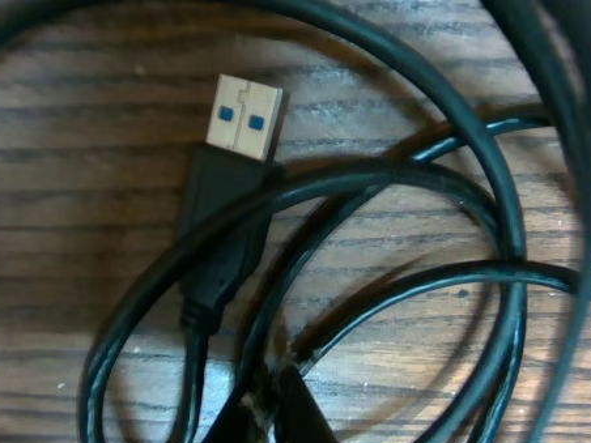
Operator: How close are the fingertips to the USB plug seen at (233, 169), distance-wise?
Robot: 2 inches
